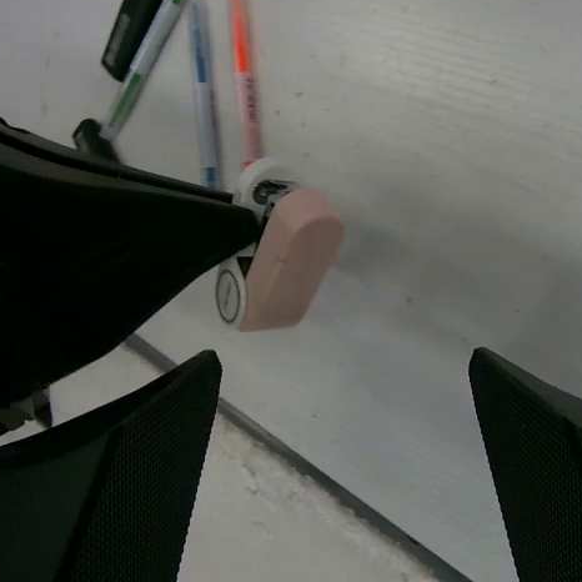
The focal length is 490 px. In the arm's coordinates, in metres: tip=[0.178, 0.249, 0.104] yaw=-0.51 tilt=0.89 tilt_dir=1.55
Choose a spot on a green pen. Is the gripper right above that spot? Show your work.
Green pen: at (146, 64)
Where the gripper would land: (447, 307)
Offset right in the image ~ -0.190 m
Offset up in the image ~ 0.138 m
Image right, in the arm's axes = (cos(yaw), sin(yaw)) = (cos(-0.51), sin(-0.51)) = (0.873, -0.488)
Image up, in the arm's axes = (-sin(yaw), cos(yaw)) = (0.488, 0.873)
Move = offset right * image right + offset up * image up = -0.190 * (0.873, -0.488) + 0.138 * (0.488, 0.873) = (-0.099, 0.213) m
Goal = tip + move = (0.178, 0.249) + (-0.099, 0.213) = (0.079, 0.462) m
Length of the move = sqrt((-0.099)**2 + 0.213**2) = 0.235 m
Lined up (within 0.02 m)? 0.235 >= 0.02, so no
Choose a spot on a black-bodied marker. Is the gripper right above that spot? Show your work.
Black-bodied marker: at (134, 26)
Where the gripper would land: (447, 307)
Offset right in the image ~ -0.188 m
Offset up in the image ~ 0.155 m
Image right, in the arm's axes = (cos(yaw), sin(yaw)) = (cos(-0.51), sin(-0.51)) = (0.873, -0.488)
Image up, in the arm's axes = (-sin(yaw), cos(yaw)) = (0.488, 0.873)
Move = offset right * image right + offset up * image up = -0.188 * (0.873, -0.488) + 0.155 * (0.488, 0.873) = (-0.088, 0.227) m
Goal = tip + move = (0.178, 0.249) + (-0.088, 0.227) = (0.090, 0.476) m
Length of the move = sqrt((-0.088)**2 + 0.227**2) = 0.243 m
Lined up (within 0.02 m)? 0.243 >= 0.02, so no
